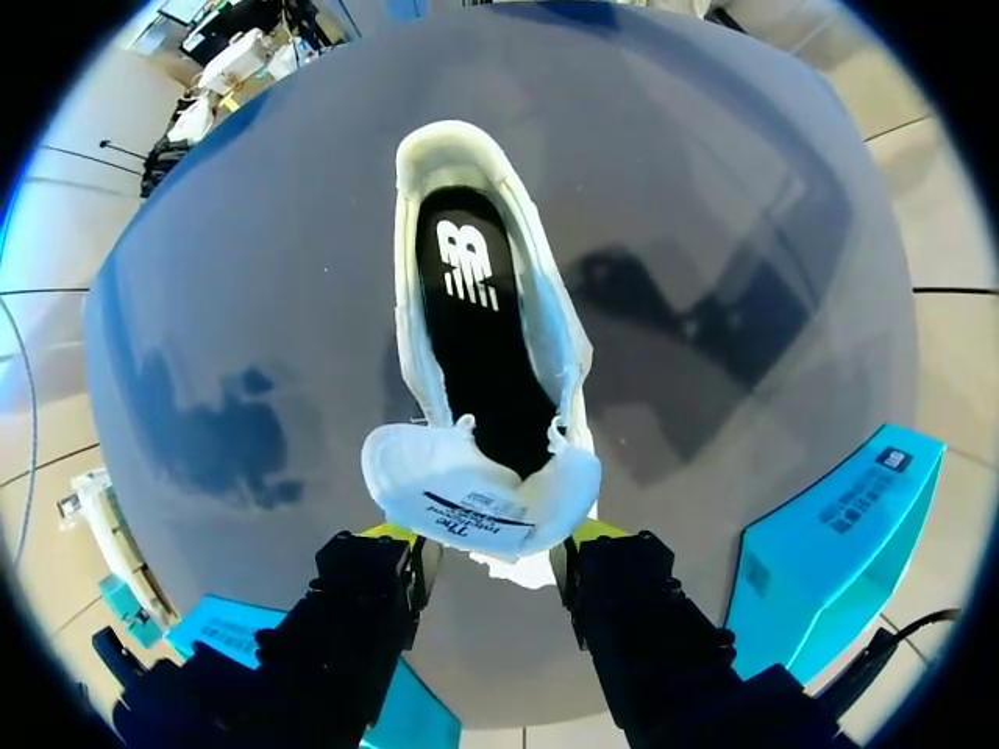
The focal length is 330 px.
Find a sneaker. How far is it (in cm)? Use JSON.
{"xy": [476, 347], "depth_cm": 19.3}
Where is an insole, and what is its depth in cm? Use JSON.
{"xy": [462, 245], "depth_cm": 18.5}
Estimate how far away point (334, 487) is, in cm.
25.4
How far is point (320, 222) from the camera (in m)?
0.225
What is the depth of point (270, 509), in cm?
26.3
